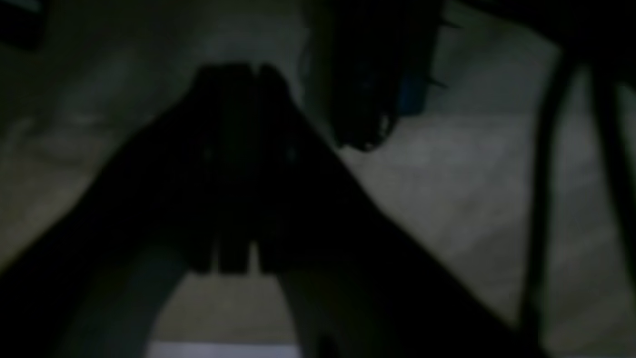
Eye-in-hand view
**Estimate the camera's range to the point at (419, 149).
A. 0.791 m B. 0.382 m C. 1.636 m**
A.

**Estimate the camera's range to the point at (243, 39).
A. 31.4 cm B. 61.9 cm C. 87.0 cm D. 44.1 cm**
B.

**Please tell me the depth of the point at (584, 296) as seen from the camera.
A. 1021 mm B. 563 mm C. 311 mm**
A.

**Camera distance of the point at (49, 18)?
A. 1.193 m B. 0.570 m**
B.

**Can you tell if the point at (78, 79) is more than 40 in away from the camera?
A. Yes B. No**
B.

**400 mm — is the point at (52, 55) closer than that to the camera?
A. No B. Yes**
A.

